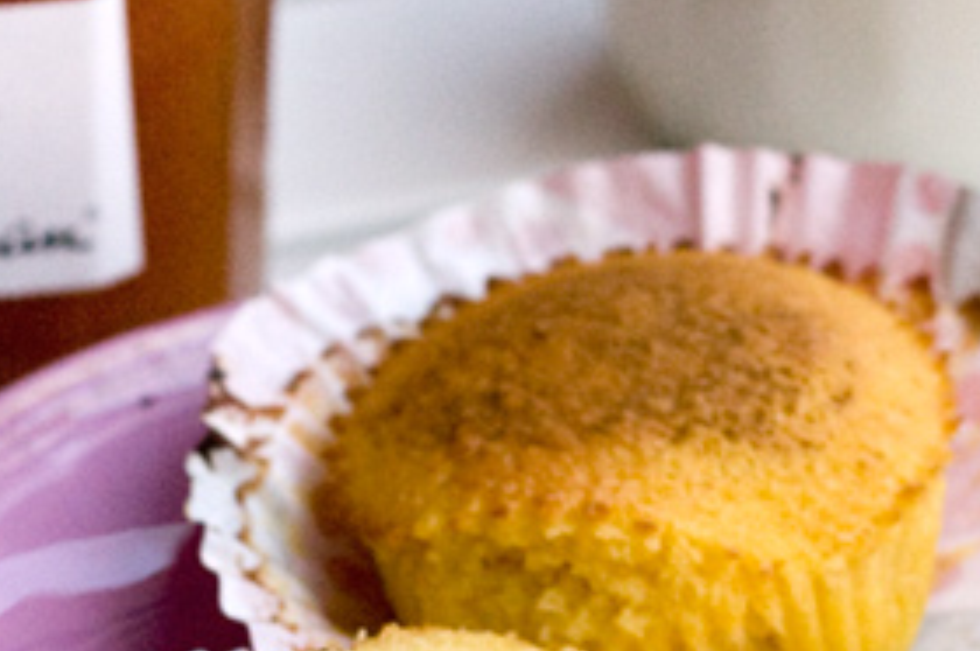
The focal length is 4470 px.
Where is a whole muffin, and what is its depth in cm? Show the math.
Pixel: (663, 467)
Edges: (341, 446), (943, 488)
Apparent size = sqrt((943 - 341)^2 + (488 - 446)^2) = 603 px
Actual size: about 6.4 cm
Distance = focal length * actual size / apparent size = 4470 * 6.4 / 603 = 47.4 cm
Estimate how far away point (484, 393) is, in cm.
48.7
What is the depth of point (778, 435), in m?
0.48
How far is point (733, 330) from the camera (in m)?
0.49
